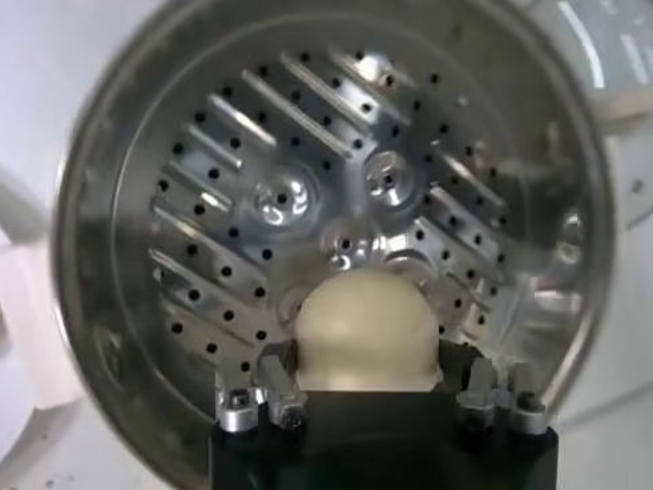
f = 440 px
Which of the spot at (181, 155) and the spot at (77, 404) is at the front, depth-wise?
spot at (181, 155)
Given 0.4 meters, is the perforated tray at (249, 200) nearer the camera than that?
Yes
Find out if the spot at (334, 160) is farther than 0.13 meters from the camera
Yes
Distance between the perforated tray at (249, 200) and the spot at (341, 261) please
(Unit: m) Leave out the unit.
0.069
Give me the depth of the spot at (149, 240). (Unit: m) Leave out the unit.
0.255
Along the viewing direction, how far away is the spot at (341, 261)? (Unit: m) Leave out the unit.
0.282
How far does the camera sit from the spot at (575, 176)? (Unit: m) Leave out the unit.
0.260
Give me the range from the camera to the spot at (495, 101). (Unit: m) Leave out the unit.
0.289
